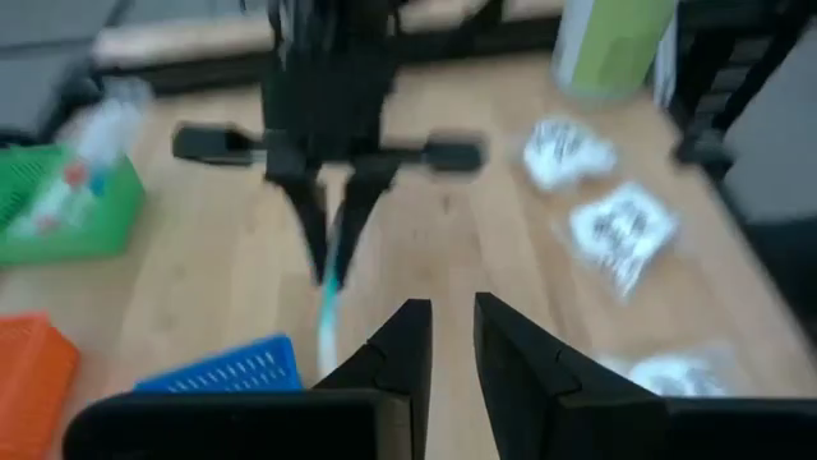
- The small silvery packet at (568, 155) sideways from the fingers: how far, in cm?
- 13.9 cm to the right, roughly.
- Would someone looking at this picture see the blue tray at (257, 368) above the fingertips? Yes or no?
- No.
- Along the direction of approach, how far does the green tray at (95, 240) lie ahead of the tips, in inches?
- Close to 10.0 in.
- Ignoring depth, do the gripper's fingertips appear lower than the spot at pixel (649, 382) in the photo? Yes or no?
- No.
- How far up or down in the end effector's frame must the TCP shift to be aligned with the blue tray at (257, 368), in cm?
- The up/down offset of the blue tray at (257, 368) from the tool axis, in gripper coordinates, is 13.6 cm down.
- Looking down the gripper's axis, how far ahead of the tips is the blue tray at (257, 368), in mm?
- Estimated 148 mm.
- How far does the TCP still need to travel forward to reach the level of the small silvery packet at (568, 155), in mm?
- Approximately 300 mm.
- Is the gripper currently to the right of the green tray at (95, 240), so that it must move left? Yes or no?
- Yes.
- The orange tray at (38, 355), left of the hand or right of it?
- Left, no doubt.
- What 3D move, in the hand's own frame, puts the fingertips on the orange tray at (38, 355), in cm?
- Shift 28.5 cm to the left, 13.1 cm down and 15.5 cm forward.
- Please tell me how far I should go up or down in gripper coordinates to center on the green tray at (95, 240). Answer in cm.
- In gripper coordinates, the vertical correction needed to align with the green tray at (95, 240) is 7.9 cm down.
